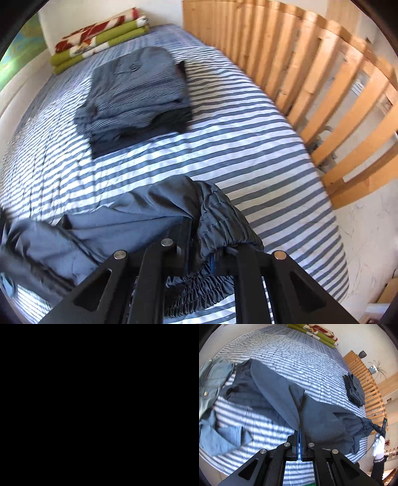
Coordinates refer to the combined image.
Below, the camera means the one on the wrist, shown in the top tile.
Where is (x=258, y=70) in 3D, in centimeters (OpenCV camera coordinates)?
(15.1, -25.4, 30.6)

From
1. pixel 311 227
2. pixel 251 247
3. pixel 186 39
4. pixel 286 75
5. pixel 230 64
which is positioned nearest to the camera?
pixel 251 247

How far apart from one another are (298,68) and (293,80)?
0.03 metres

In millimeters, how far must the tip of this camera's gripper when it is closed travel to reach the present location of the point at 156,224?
45

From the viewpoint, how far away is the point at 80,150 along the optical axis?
0.754ft

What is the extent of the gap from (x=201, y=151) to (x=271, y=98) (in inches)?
9.31

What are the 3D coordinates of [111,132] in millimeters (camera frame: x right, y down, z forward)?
(-130, -58, 197)

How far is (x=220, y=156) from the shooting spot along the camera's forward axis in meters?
0.22

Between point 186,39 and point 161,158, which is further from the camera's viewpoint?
point 186,39

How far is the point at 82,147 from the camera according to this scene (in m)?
0.23

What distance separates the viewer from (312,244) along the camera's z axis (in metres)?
0.16

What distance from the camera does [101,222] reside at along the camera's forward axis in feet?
0.48

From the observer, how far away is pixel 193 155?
221 mm

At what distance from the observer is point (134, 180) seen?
0.678 feet

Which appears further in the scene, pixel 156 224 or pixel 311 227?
pixel 311 227

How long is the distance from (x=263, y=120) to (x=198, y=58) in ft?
0.99

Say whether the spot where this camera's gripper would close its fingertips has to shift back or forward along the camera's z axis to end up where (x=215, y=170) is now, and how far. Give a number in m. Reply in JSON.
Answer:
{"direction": "forward", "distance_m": 0.081}

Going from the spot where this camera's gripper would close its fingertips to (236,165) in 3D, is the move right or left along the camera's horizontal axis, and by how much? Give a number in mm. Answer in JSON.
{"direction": "right", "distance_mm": 52}

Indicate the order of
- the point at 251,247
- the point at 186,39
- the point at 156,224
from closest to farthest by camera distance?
the point at 251,247, the point at 156,224, the point at 186,39

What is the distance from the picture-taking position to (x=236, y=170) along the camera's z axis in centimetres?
21.0

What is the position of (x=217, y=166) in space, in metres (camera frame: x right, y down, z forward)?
(0.025, -0.008, 0.213)

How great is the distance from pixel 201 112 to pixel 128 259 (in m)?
0.25

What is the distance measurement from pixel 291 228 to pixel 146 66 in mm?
354

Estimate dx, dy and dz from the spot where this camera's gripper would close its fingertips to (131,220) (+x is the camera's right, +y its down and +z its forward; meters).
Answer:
(-0.071, 0.014, 0.015)

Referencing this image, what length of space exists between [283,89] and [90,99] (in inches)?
14.64

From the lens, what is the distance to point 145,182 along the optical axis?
0.20 metres

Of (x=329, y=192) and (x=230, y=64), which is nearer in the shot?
(x=329, y=192)
